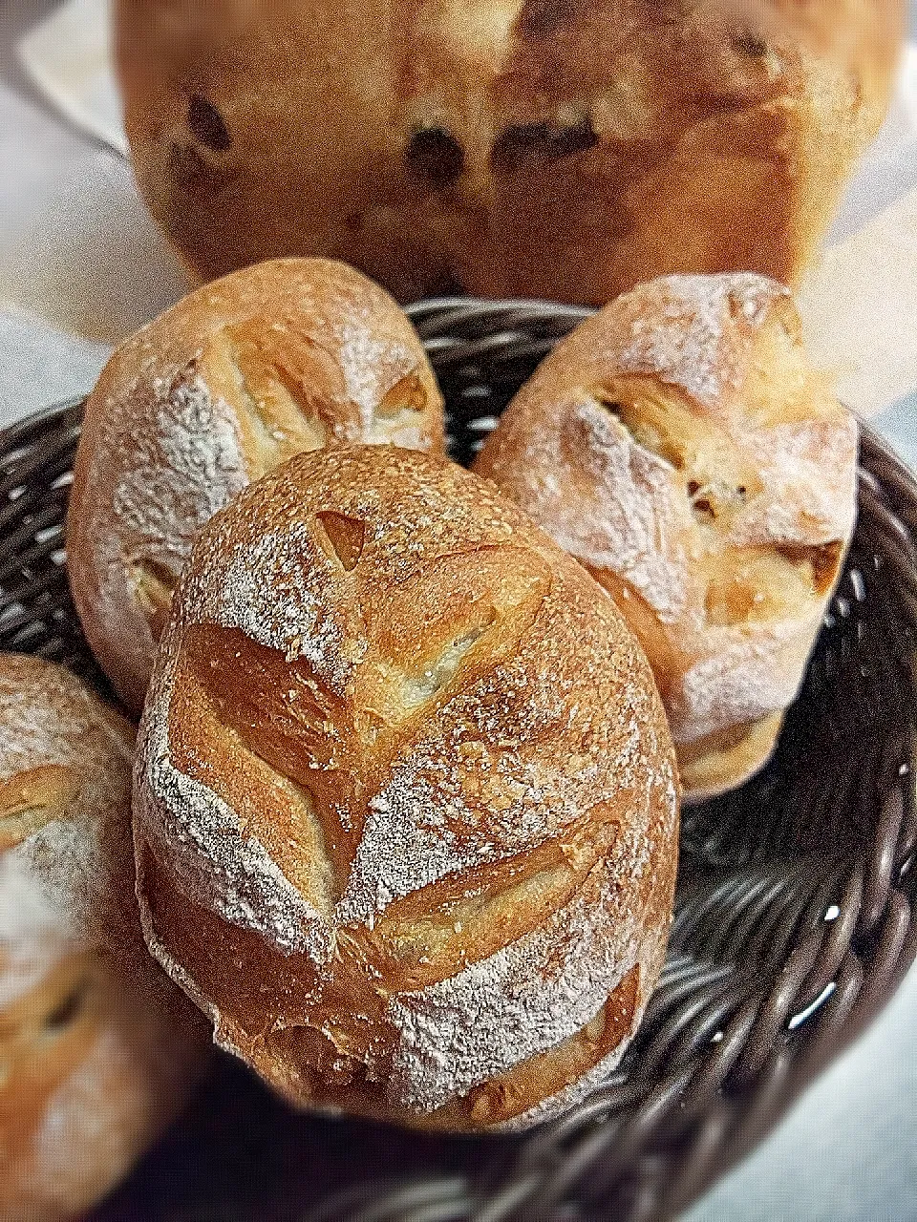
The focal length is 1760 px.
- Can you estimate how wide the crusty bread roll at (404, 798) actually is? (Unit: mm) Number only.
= 86
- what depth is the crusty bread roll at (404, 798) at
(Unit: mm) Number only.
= 274
